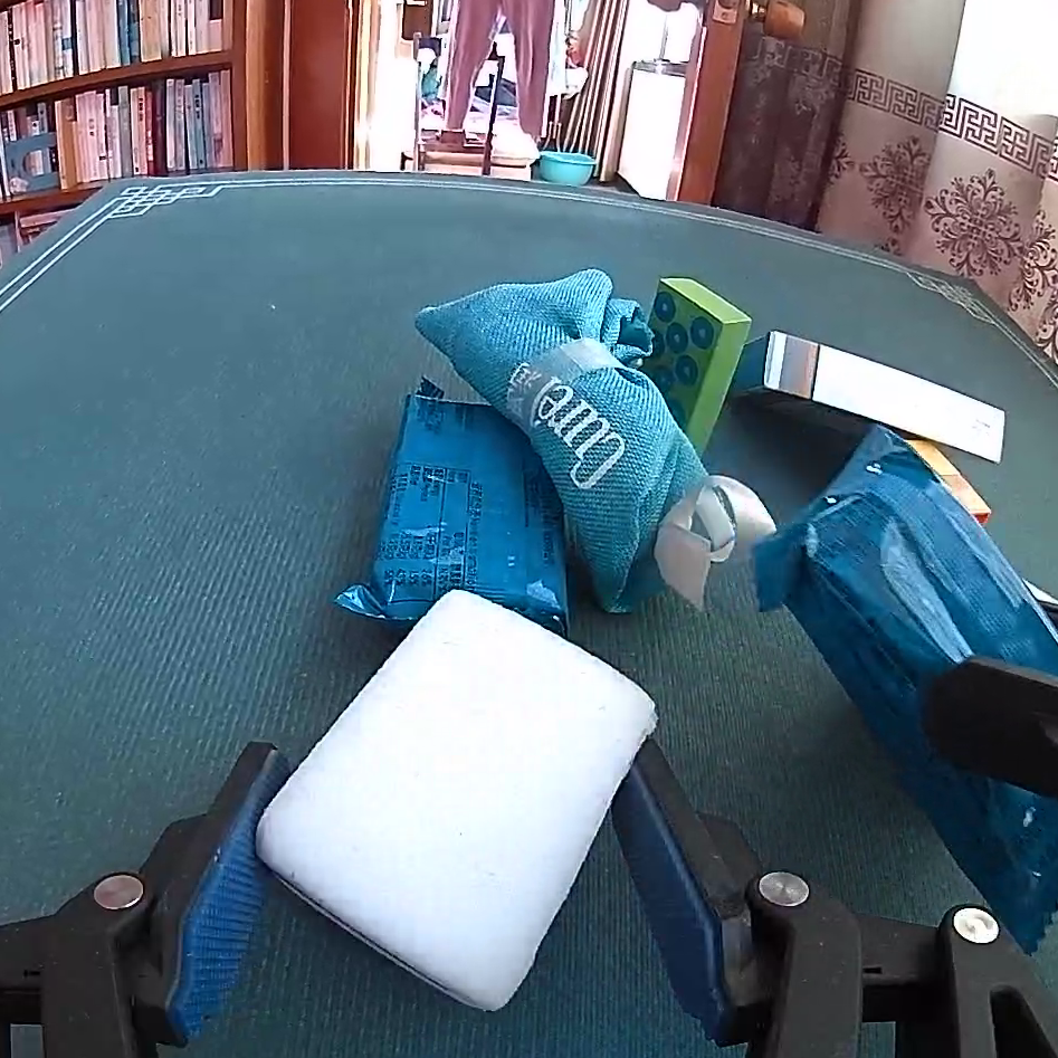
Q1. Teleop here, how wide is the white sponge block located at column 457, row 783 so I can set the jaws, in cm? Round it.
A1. 4 cm

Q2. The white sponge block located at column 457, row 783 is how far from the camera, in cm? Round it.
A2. 10 cm

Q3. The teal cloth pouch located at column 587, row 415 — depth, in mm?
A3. 158 mm

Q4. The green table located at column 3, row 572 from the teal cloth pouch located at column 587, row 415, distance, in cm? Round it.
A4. 17 cm

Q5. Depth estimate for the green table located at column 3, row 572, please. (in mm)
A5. 172 mm

